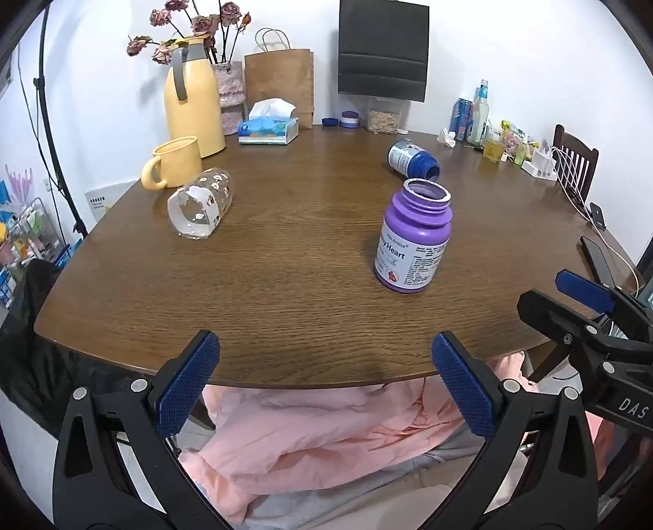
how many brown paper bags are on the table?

There is one brown paper bag.

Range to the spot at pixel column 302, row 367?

188 mm.

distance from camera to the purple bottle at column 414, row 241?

201 mm.

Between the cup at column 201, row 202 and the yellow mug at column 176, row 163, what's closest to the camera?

The cup.

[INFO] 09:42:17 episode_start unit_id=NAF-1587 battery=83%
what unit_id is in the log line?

NAF-1587

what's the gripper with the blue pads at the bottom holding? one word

Nothing

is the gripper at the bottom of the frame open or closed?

It's open

